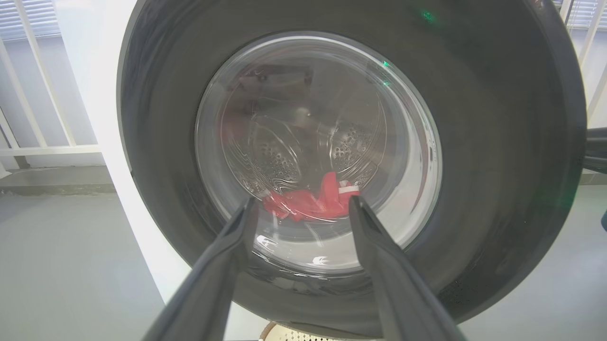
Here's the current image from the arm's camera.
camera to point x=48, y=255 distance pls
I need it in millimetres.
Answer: I'd estimate 760 mm.
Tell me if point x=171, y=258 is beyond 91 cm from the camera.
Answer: no
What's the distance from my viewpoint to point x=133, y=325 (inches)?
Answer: That's 21.7 in.
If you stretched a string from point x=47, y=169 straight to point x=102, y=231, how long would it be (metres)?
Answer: Roughly 0.666 m.
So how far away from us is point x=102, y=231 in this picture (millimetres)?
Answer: It's about 871 mm away.
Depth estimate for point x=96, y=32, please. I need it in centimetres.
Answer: I'd say 25.2 cm.
